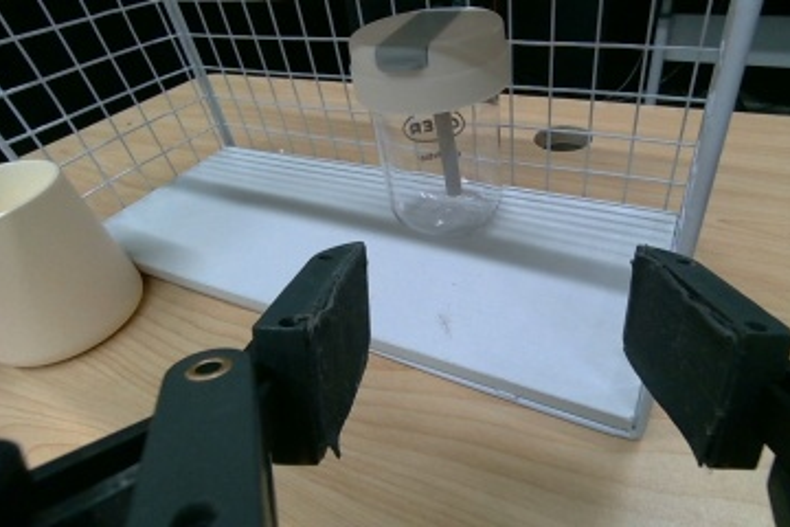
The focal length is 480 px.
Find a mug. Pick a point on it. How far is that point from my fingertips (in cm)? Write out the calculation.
Where the fingertips would meet: at (497, 291), depth ~ 11.2 cm
Mug: at (51, 273), depth ~ 24.4 cm
Ahead = object depth - fingertip depth = 24.4 - 11.2 = 13.2 cm
Right of the fingertips ~ -22.0 cm
Down from the fingertips ~ -0.1 cm
Straight-line distance = sqrt(ahead**2 + right**2 + down**2) = sqrt(13.2**2 + (-22.0)**2 + (-0.1)**2) = 25.7 cm
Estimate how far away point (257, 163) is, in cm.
40.3
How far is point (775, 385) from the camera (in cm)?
7.2
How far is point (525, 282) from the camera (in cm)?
25.6
